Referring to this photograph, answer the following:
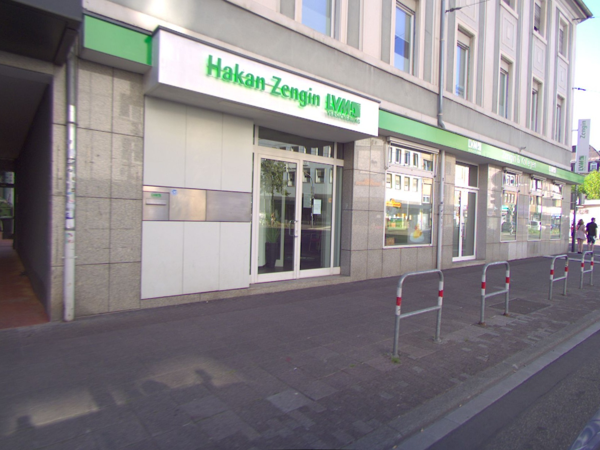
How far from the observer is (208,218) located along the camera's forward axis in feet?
19.9

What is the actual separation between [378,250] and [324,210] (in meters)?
1.70

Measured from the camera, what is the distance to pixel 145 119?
5.46 meters

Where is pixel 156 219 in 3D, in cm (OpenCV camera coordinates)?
(-212, -7, 561)

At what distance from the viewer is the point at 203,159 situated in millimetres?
5990

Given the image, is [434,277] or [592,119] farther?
[592,119]

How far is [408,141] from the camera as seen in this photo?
905cm

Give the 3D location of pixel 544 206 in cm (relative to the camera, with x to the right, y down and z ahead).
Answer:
(1026, -75, 1521)

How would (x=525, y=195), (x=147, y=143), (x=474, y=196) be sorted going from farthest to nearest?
(x=525, y=195) > (x=474, y=196) > (x=147, y=143)

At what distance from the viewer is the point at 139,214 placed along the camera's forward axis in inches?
214

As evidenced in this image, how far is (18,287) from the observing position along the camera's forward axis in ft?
21.9

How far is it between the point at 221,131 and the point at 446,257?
291 inches

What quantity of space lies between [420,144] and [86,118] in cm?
738

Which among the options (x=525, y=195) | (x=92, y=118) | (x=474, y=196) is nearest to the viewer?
(x=92, y=118)

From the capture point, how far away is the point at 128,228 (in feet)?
17.6

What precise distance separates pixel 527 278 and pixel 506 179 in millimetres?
6120

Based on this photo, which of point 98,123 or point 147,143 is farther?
point 147,143

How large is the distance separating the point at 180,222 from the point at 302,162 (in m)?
3.62

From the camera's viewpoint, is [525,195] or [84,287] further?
[525,195]

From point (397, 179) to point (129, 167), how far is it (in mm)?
7883

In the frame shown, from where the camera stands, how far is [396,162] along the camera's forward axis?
8997 millimetres

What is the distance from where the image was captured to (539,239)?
14.9 meters

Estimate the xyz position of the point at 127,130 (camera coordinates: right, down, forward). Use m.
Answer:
(-2.40, -1.27, 5.27)
